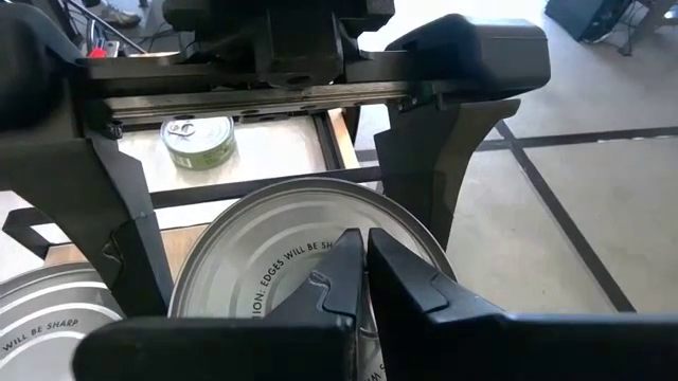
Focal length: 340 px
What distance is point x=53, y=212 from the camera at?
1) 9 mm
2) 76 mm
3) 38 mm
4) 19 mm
2
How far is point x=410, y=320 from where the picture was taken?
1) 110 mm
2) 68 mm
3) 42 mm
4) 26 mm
2
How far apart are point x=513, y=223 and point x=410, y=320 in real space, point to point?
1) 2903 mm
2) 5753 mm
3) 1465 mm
3
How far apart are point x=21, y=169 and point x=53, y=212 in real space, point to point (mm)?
11 mm
